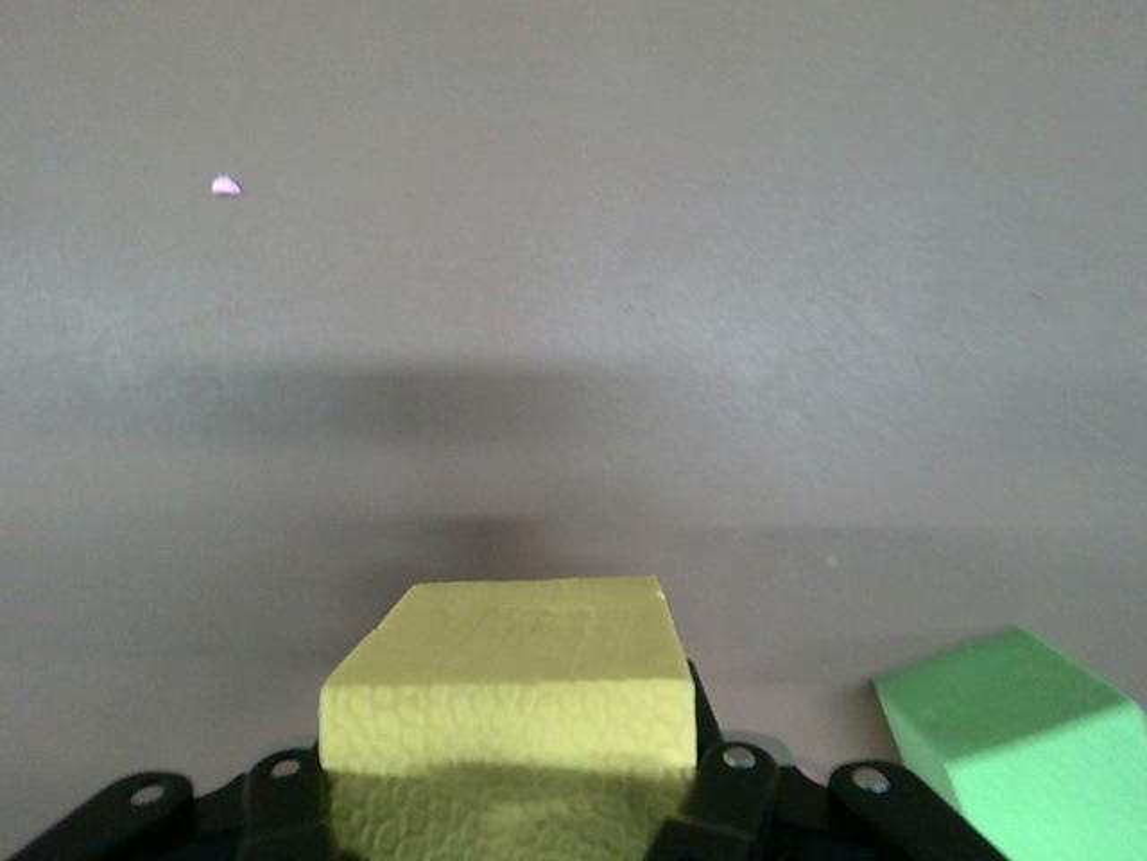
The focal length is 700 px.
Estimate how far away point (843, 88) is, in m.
0.250
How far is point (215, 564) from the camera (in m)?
0.278
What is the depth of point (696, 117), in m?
0.253
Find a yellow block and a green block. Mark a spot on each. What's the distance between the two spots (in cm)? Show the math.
Yellow block: at (511, 718), depth ≈ 11.2 cm
Green block: at (1026, 739), depth ≈ 21.6 cm
Offset in the image plane ≈ 16.0 cm
Depth offset = 21.6 - 11.2 = 10.4 cm
Straight-line distance = sqrt(offset in the image plane^2 + depth offset^2) = sqrt(16.0^2 + 10.4^2) = 19.1 cm
